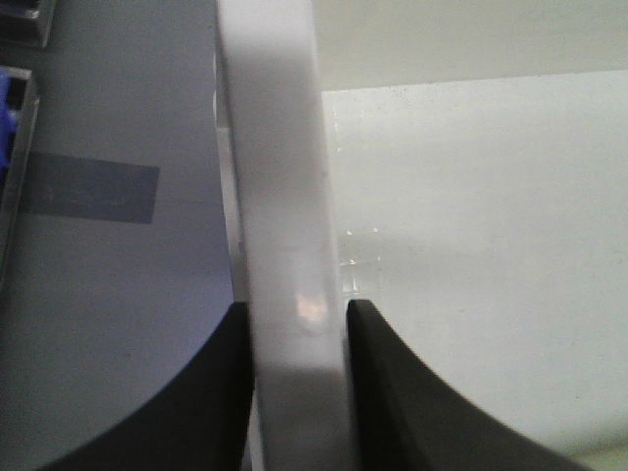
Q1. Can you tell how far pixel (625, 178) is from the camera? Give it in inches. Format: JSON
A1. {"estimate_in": 24.4}

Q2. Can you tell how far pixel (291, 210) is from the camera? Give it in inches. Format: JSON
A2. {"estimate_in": 3.4}

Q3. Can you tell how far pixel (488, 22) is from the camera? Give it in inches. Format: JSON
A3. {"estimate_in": 9.4}

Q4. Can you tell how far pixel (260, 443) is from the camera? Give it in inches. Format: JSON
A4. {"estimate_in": 3.4}

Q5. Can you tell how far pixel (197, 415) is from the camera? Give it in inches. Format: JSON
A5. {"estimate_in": 2.8}

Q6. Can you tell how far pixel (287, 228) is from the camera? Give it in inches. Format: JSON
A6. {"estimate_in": 3.4}

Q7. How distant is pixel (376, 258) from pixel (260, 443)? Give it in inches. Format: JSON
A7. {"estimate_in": 16.2}

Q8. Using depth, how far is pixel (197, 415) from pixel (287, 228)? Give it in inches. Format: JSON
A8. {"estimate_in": 1.3}

